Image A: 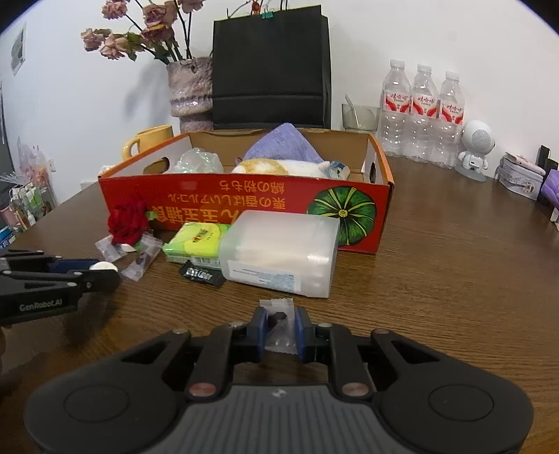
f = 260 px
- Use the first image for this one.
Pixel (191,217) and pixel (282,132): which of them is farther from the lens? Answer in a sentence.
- Depth comparison of pixel (191,217) and pixel (282,132): the farther is pixel (282,132).
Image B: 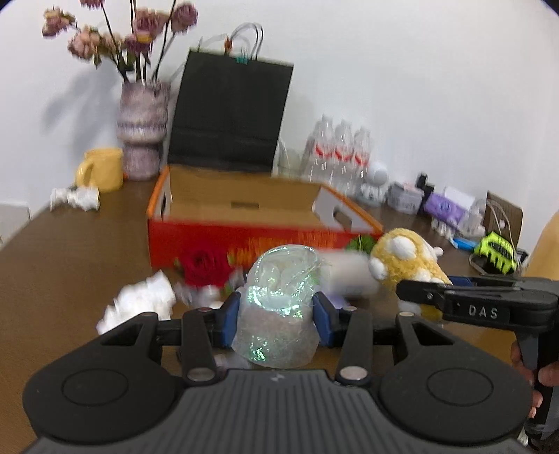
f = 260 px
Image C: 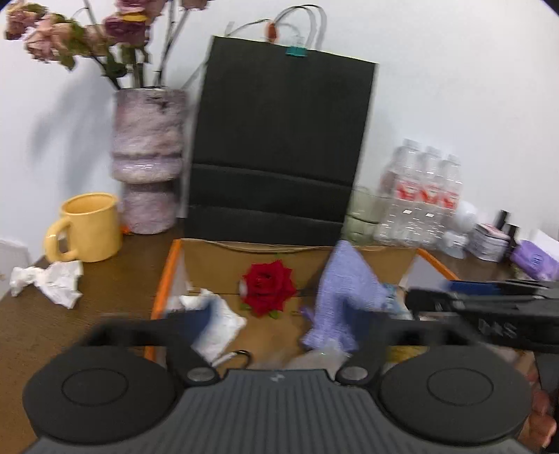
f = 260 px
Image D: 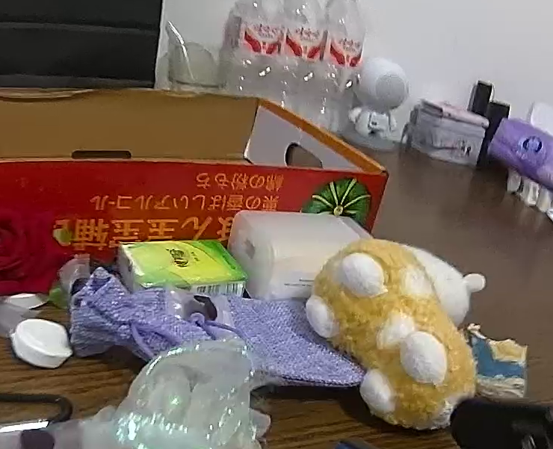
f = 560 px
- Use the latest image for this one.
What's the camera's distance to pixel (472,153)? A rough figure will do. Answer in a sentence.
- The range from the camera to pixel (472,153) is 89 centimeters.
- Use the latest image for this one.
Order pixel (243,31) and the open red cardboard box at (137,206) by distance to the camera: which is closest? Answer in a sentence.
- Comparing how far pixel (243,31) and the open red cardboard box at (137,206) are from the camera, the nearer is the open red cardboard box at (137,206).
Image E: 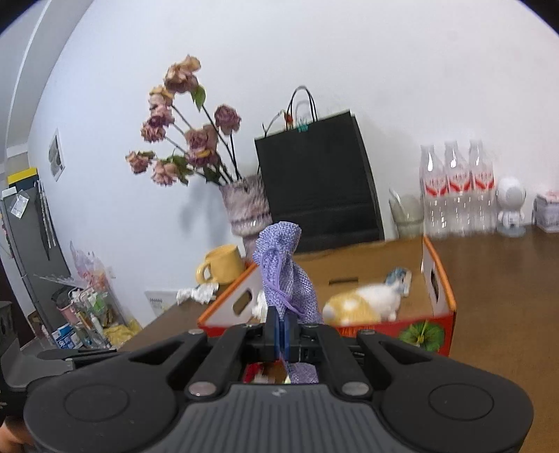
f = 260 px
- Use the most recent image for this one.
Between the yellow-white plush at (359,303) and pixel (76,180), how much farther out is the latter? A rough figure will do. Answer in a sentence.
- The distance from the camera to pixel (76,180) exceeds that to the yellow-white plush at (359,303) by 97 centimeters.
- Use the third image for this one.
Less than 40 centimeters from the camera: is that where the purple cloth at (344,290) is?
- yes
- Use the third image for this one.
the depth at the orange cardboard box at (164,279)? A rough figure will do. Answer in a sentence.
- Measured from the camera, the orange cardboard box at (164,279) is 20 centimeters away.
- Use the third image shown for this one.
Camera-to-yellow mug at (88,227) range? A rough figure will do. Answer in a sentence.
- The estimated depth of the yellow mug at (88,227) from the camera is 28 centimeters.
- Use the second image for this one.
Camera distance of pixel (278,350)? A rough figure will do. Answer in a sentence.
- In camera coordinates, pixel (278,350) has a depth of 13 centimeters.
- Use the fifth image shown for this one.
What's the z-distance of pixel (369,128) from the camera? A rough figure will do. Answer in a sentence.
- The camera sees pixel (369,128) at a depth of 56 centimeters.
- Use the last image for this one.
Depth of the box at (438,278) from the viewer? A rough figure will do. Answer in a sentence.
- The z-distance from the camera to the box at (438,278) is 30 centimeters.
